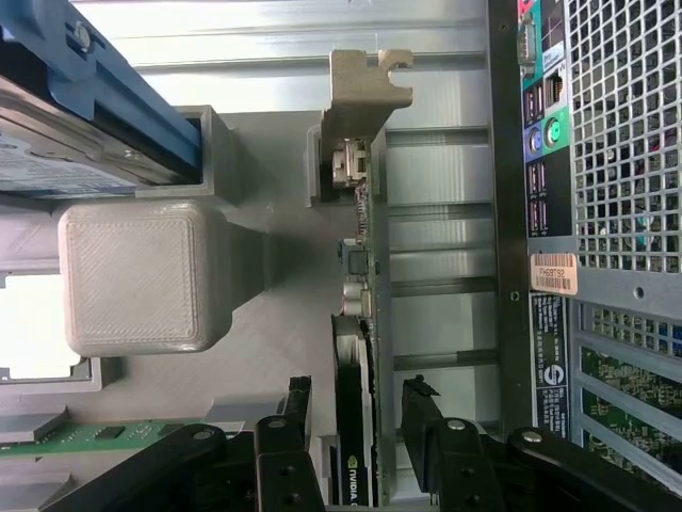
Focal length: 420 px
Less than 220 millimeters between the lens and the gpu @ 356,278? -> Yes.
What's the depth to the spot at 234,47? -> About 219 millimeters.
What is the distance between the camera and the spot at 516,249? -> About 209 millimeters.
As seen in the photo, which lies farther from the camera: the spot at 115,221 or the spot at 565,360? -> The spot at 565,360.
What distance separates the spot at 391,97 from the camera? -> About 97 millimeters.
